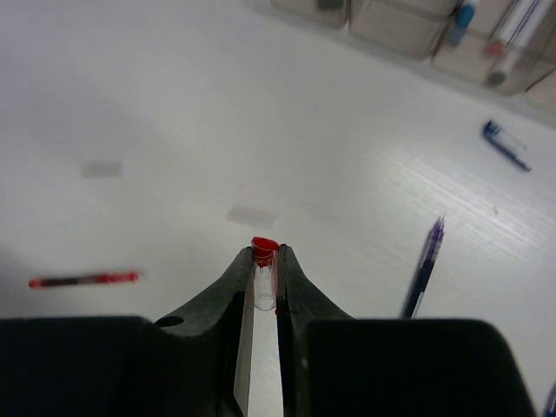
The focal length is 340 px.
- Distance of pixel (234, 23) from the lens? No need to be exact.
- Roughly 32cm from the viewpoint.
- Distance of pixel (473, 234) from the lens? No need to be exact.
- Roughly 28cm from the viewpoint.
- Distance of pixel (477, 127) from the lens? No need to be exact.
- Roughly 28cm from the viewpoint.
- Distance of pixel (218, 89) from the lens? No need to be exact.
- Roughly 32cm from the viewpoint.
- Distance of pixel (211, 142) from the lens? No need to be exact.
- Roughly 31cm from the viewpoint.
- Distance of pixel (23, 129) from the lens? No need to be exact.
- Roughly 34cm from the viewpoint.
